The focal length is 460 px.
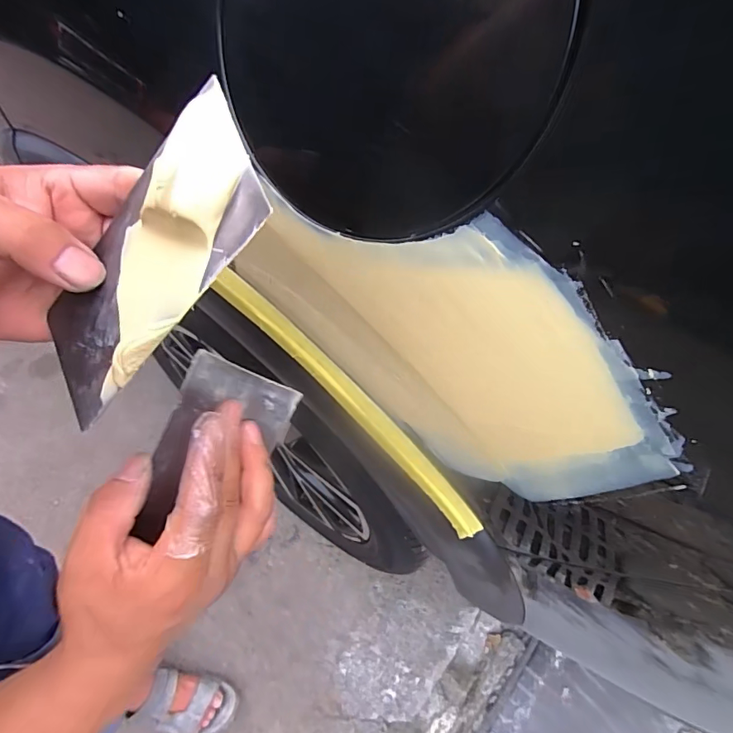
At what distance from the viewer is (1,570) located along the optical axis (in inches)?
24.65

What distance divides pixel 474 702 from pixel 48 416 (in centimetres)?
126.5

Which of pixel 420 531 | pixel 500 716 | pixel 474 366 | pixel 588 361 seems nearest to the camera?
pixel 588 361

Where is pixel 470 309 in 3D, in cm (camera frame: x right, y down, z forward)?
(5.2, -2.8, 23.2)

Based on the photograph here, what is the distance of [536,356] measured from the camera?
0.226m

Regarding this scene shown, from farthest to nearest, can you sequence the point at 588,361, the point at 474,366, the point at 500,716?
the point at 500,716 > the point at 474,366 > the point at 588,361

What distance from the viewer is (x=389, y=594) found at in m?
1.034

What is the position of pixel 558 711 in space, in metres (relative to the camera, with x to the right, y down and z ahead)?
(0.405, 0.730, 0.980)

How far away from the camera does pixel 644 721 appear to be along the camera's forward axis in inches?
36.88

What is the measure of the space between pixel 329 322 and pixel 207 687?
944 mm

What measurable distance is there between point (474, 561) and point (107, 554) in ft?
1.028

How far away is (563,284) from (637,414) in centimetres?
7.3

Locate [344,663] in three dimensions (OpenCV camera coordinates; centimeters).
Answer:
(-4.6, 61.9, 96.8)

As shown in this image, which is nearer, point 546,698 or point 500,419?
point 500,419

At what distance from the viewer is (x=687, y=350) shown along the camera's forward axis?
0.533 meters

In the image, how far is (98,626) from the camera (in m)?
0.223

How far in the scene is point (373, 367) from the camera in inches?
11.82

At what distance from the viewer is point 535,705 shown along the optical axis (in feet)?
3.228

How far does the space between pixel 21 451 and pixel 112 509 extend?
1271mm

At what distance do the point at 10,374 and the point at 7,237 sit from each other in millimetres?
1440

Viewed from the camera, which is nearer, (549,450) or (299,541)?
(549,450)

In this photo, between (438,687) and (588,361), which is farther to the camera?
(438,687)

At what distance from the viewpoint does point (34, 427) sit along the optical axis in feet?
4.097
